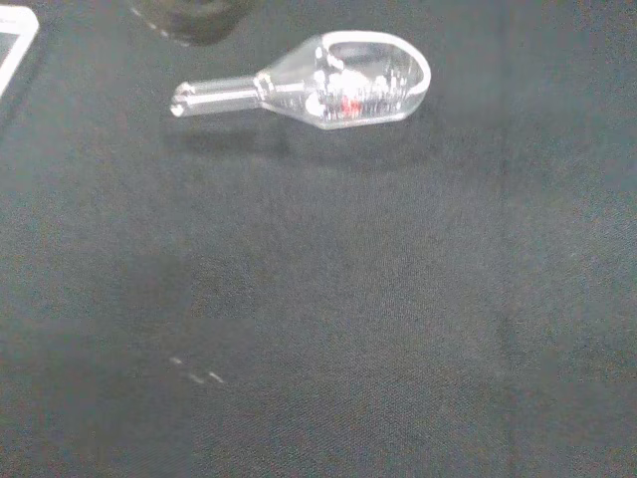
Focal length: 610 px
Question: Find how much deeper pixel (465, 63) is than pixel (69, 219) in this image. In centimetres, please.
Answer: About 5 cm

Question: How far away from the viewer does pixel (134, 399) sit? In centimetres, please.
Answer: About 20 cm

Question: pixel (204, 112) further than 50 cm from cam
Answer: No

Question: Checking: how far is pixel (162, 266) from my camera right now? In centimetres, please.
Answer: About 23 cm

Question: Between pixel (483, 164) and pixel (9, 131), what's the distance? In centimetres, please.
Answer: About 20 cm

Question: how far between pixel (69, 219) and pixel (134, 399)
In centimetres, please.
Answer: About 8 cm

